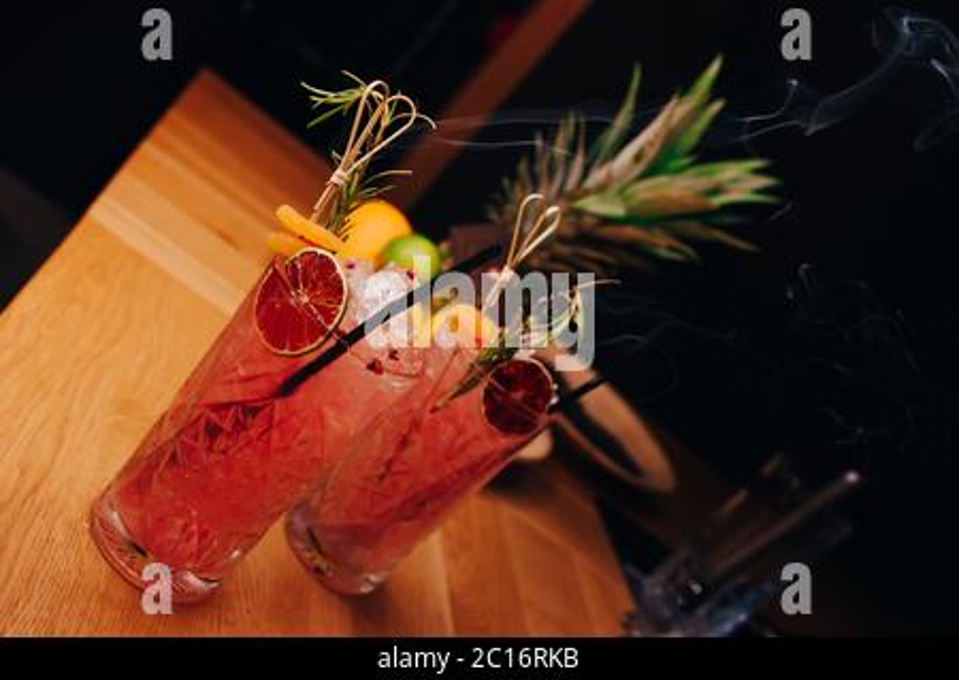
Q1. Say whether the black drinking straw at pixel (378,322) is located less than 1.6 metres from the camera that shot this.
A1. yes

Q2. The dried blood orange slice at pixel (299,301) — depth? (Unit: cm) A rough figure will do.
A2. 65

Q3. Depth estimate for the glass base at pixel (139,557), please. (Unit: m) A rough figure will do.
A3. 0.69

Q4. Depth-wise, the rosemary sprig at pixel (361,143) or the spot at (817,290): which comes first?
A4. rosemary sprig at pixel (361,143)

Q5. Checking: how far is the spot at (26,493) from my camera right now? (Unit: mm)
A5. 690

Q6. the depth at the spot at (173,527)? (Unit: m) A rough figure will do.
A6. 0.69

